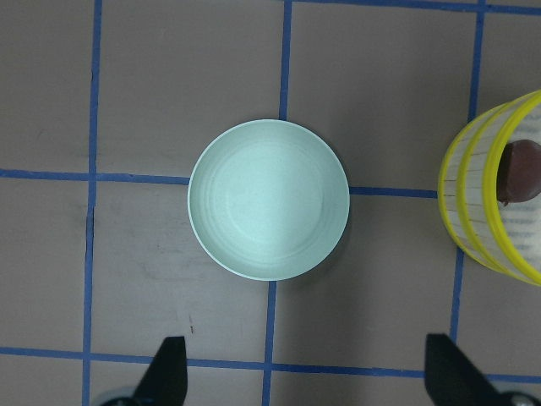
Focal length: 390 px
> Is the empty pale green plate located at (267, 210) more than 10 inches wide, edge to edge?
No.
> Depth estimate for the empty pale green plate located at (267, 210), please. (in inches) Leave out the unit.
20.0
